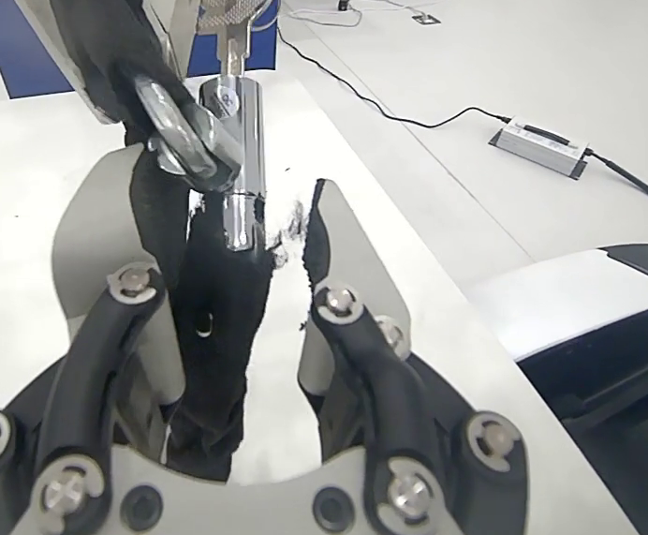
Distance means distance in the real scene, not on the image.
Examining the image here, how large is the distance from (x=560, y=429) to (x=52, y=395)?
313 millimetres

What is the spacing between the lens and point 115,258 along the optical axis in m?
0.087

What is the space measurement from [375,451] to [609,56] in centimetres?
285.8

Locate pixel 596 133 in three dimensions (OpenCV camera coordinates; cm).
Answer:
(103.8, -51.2, 181.0)

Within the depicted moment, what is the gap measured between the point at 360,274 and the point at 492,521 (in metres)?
0.045

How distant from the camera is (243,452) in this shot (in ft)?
0.890

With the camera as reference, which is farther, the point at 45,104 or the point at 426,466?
the point at 45,104

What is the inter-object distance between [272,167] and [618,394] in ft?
1.885

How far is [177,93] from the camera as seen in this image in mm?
100

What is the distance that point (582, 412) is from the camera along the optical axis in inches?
27.29

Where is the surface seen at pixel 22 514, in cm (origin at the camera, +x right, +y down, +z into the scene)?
(-4.3, 3.6, 6.3)

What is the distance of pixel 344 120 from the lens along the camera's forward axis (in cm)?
166.3

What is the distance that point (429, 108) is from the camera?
1.798 m

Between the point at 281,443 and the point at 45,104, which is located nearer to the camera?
the point at 281,443

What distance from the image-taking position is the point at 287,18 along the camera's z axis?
2.297 m

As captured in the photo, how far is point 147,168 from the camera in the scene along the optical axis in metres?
0.105

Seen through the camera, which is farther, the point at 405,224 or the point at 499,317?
the point at 499,317
